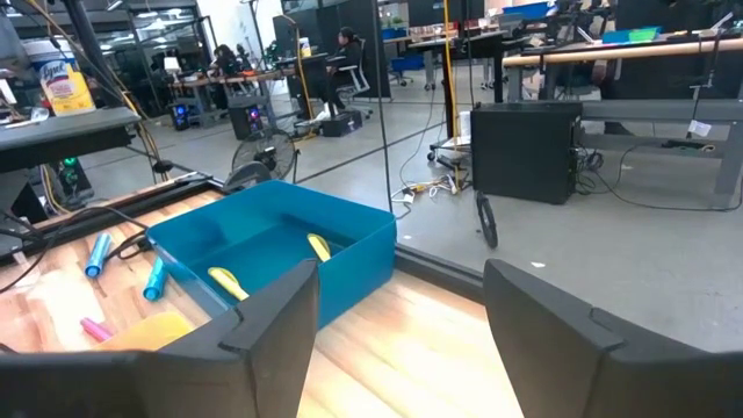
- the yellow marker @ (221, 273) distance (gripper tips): 37.3 cm
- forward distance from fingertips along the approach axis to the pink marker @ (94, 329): 22.3 cm
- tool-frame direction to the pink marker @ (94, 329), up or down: down
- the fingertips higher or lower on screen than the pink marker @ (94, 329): higher
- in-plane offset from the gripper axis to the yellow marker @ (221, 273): left: 18.0 cm, down: 16.2 cm
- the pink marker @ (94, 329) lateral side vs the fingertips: left
